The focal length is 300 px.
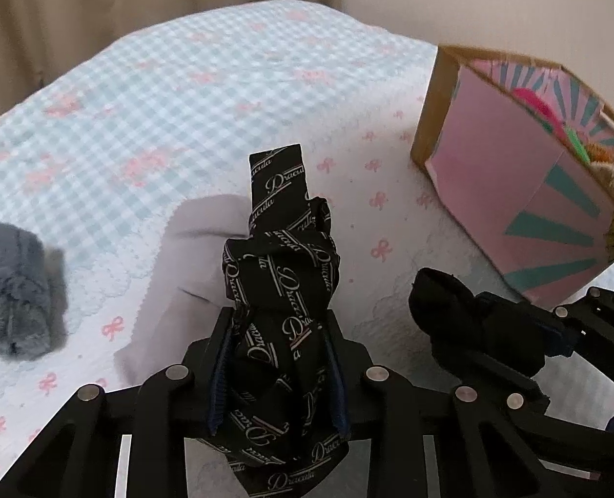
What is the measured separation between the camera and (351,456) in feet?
0.382

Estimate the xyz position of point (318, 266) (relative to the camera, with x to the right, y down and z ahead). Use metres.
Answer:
(0.004, 0.006, 0.112)

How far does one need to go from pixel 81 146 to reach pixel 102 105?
0.201 ft

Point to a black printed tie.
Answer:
(282,313)

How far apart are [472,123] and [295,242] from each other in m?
0.148

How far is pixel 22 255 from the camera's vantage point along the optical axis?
0.105m

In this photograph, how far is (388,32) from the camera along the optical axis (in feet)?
1.451

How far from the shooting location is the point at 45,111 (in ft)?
0.689

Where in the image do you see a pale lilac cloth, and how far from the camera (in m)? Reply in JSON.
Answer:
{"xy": [189, 254], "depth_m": 0.167}

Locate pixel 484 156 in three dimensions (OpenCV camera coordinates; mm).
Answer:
(117, -59, 166)

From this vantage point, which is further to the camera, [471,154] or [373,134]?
[373,134]

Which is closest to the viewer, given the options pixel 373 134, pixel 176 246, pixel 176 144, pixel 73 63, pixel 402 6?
pixel 176 246

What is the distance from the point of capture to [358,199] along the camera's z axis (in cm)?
20.0

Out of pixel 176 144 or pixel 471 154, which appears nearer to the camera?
pixel 471 154

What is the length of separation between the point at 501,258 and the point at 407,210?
0.253 feet

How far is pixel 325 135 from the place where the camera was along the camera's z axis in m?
0.238

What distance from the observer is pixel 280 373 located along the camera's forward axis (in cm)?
9.1

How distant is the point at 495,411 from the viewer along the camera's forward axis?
0.188ft

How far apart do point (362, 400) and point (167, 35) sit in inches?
17.10
